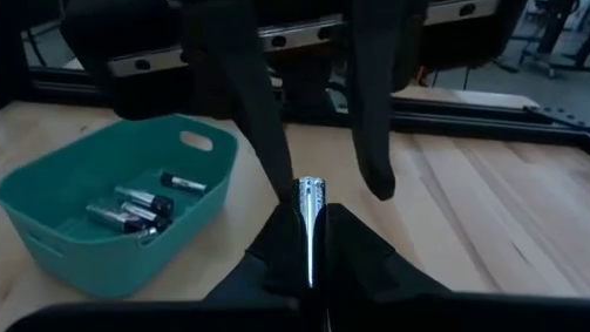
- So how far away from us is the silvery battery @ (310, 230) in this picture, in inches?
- 3.6 inches.
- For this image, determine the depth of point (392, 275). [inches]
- 2.6 inches.
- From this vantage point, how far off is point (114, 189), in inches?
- 12.1 inches.
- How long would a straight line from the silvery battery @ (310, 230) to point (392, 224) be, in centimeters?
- 25.6 centimeters.
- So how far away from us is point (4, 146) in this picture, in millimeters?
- 351 millimeters.
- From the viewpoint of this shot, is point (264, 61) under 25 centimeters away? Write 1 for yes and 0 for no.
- 1
